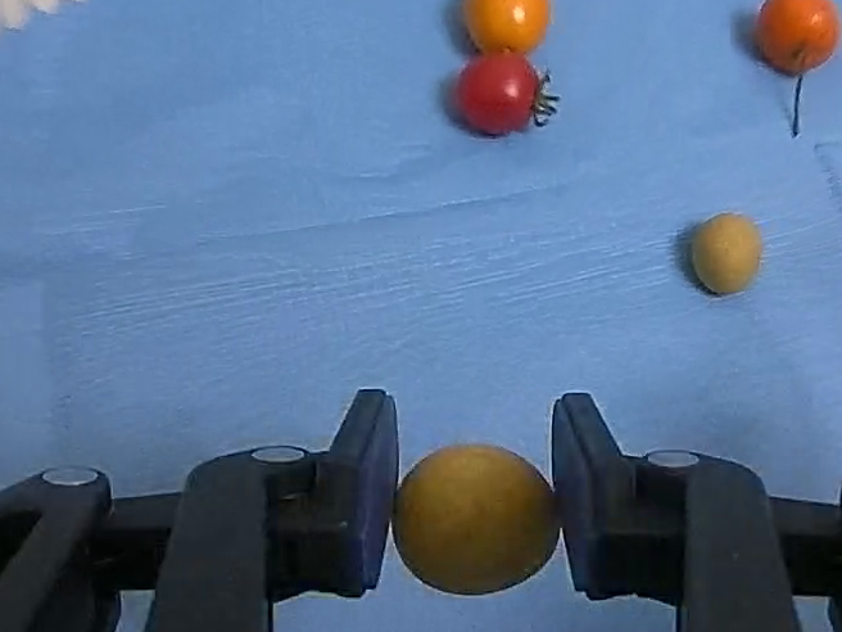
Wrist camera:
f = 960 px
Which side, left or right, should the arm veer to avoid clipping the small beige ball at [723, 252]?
left
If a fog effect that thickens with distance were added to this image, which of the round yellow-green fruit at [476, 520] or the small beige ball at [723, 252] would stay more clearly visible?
the round yellow-green fruit
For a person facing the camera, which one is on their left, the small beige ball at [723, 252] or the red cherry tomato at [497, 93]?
the small beige ball
